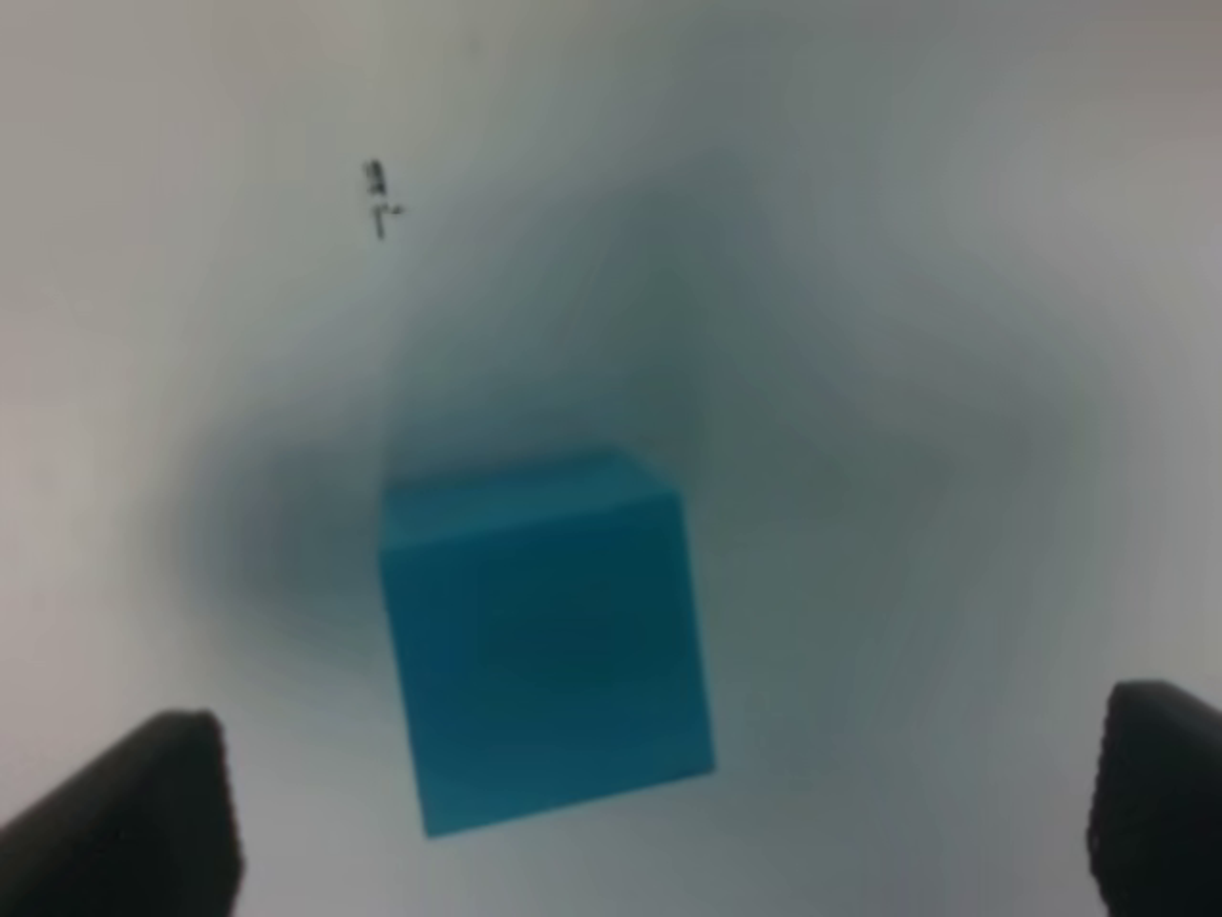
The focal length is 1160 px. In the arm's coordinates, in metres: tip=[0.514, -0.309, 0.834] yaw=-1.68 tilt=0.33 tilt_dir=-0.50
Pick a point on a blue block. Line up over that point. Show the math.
Blue block: pixel (545, 633)
Going straight down, the gripper lands at: (591, 660)
Offset right in the picture ~ -0.006 m
Offset up in the picture ~ 0.003 m
Picture right, in the arm's axes = (cos(yaw), sin(yaw)) = (cos(-1.68), sin(-1.68)) = (-0.109, -0.994)
Picture up, in the arm's axes = (-sin(yaw), cos(yaw)) = (0.994, -0.109)
Move = offset right * picture right + offset up * picture up = -0.006 * (-0.109, -0.994) + 0.003 * (0.994, -0.109) = (0.004, 0.006) m
Target = tip + move = (0.514, -0.309) + (0.004, 0.006) = (0.518, -0.303) m
Distance to move = sqrt(0.004**2 + 0.006**2) = 0.007 m
Lined up already (within 0.02 m)? 0.007 < 0.02, so yes
